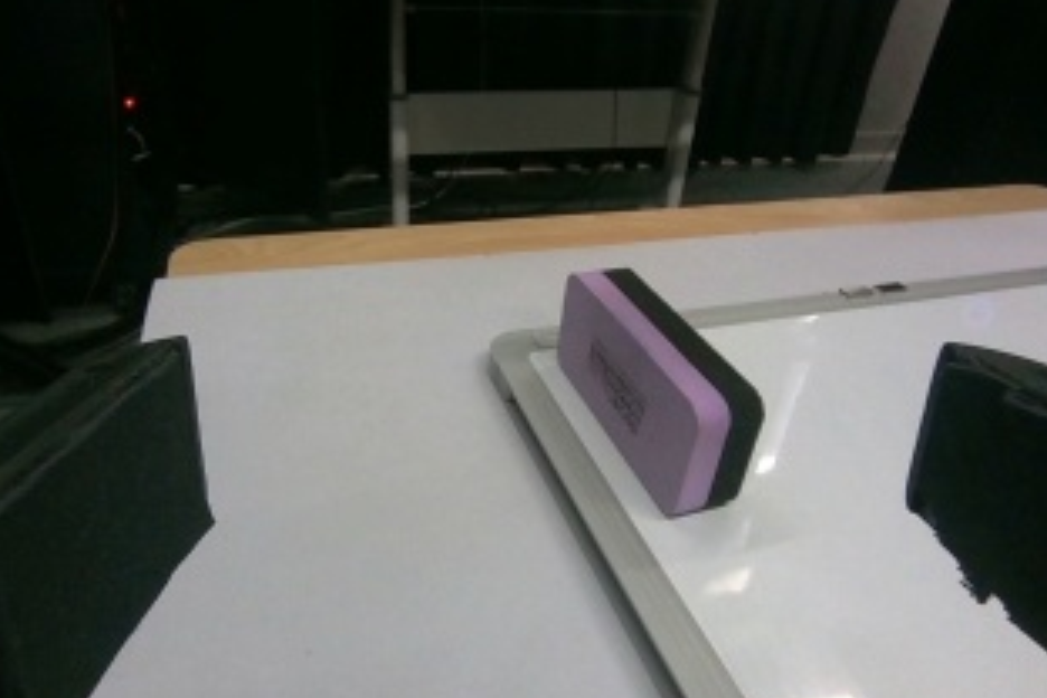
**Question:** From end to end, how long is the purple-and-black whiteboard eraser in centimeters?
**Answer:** 11.0 centimeters

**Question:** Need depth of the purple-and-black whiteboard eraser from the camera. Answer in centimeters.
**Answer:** 25.2 centimeters

